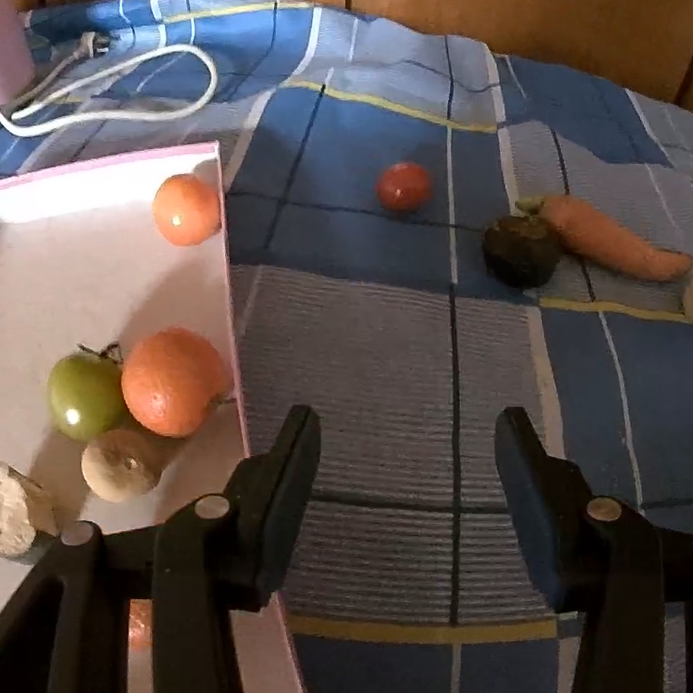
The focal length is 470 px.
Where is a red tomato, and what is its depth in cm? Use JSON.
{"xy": [404, 186], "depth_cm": 24.9}
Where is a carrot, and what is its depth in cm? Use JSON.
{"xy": [617, 240], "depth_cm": 24.2}
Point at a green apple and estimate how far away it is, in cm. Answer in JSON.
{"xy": [84, 398], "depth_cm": 13.1}
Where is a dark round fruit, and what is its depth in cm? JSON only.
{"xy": [521, 251], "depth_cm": 22.6}
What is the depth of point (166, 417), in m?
0.134
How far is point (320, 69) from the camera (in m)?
0.327
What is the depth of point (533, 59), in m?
0.437
